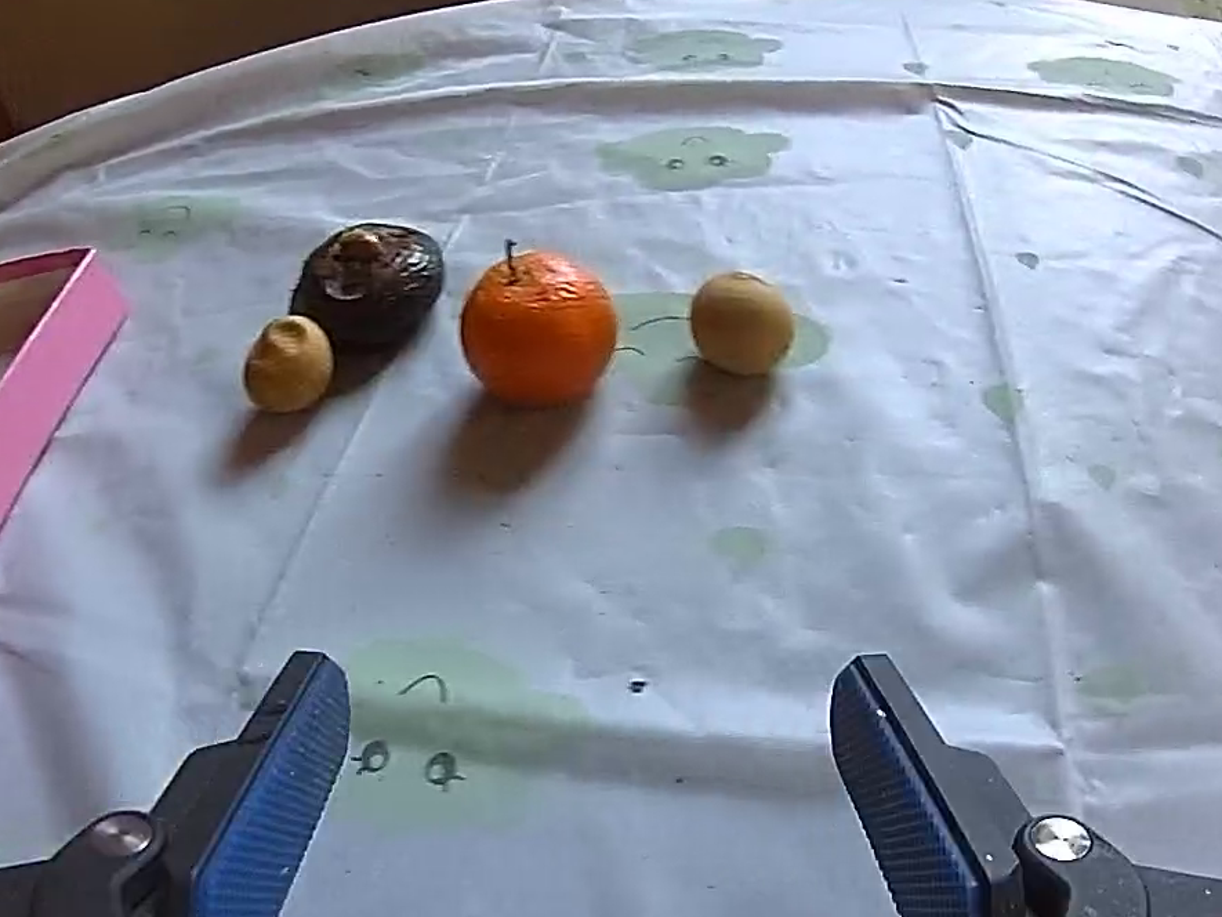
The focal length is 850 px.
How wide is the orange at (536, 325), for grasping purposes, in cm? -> 3.8 cm
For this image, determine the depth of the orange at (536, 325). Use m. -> Roughly 0.196 m.
